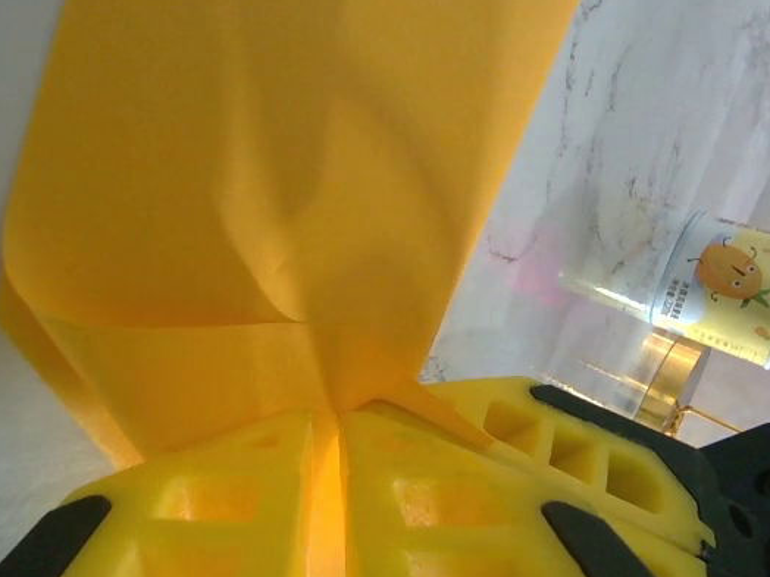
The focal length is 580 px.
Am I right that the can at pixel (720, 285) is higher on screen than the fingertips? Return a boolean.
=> True
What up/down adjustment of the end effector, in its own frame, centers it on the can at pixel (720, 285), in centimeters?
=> Down by 9.1 cm
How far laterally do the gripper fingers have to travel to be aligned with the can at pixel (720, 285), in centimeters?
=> Right by 21.2 cm
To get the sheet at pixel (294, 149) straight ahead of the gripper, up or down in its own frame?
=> Up
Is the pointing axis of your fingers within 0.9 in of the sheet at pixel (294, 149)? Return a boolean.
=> False
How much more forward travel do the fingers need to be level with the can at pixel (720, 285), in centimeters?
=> 19.8 cm
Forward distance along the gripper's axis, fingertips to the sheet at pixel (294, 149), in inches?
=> 0.4 in
